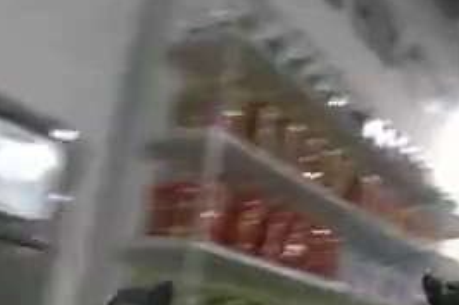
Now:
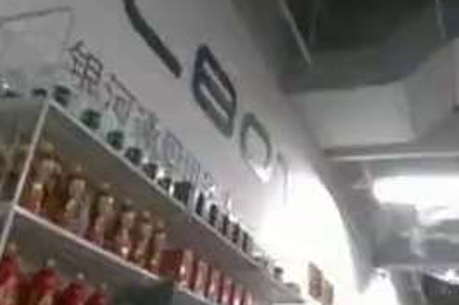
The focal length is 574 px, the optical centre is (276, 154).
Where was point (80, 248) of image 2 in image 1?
[274, 172]
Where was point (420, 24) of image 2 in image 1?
out of view
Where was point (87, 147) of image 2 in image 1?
[271, 73]
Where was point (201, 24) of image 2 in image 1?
out of view
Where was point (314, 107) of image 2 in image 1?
out of view
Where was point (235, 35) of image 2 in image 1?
out of view
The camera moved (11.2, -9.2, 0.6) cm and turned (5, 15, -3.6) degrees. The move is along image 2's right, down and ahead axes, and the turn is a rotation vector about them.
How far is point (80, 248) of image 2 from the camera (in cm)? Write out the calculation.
Same point in image 1: (274, 172)
Lens distortion: small
Corrected for the turn = (274, 172) rotated by (-5, -15, 3.6) degrees = (117, 219)
Parallax in x = 117 - 80 = 37 px
Pixels from centre = 117 - 276 = -159 px
Depth = (focal length * move right - pixels from centre * move ahead) / parallax = (574 * 11.2 - (-159) * 0.6) / 37 = (6428.8 - (-95.4)) / 37 = 6524.2 / 37 = 176.3 cm
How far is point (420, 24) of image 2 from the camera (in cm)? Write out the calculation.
Same point in image 1: out of view, so can't triangulate
Depth by eye: about 469.3 cm
